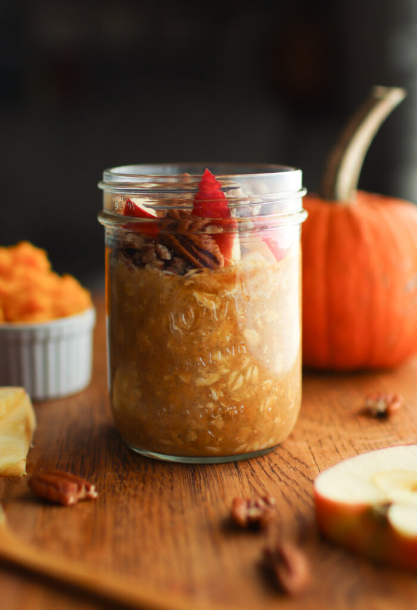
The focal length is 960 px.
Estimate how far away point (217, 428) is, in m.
0.385
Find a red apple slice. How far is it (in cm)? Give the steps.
Position in the image: (220, 210)
Edges: (203, 174), (235, 263)
Span in pixels = sqrt((235 - 203)^2 + (263 - 174)^2) = 95 px
Real span ≈ 3.7 cm
Depth = focal length * real span / span in pixels = 960 * 3.7 / 95 = 37.4 cm
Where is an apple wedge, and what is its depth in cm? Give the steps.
Position in the image: (143, 214)
Edges: (126, 201), (156, 235)
Span in pixels = sqrt((156 - 126)^2 + (235 - 201)^2) = 45 px
Real span ≈ 1.8 cm
Depth = focal length * real span / span in pixels = 960 * 1.8 / 45 = 38.4 cm
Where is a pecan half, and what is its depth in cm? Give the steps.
Position in the image: (61, 487)
Edges: (27, 482), (96, 492)
Span in pixels = sqrt((96 - 27)^2 + (492 - 482)^2) = 70 px
Real span ≈ 2.7 cm
Depth = focal length * real span / span in pixels = 960 * 2.7 / 70 = 37.0 cm
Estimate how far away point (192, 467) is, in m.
0.394
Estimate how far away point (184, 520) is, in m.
0.352
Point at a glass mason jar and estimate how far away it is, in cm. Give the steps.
Position in the image: (204, 307)
Edges: (201, 166), (206, 461)
Span in pixels = sqrt((206 - 201)^2 + (461 - 166)^2) = 295 px
Real span ≈ 11.9 cm
Depth = focal length * real span / span in pixels = 960 * 11.9 / 295 = 38.7 cm
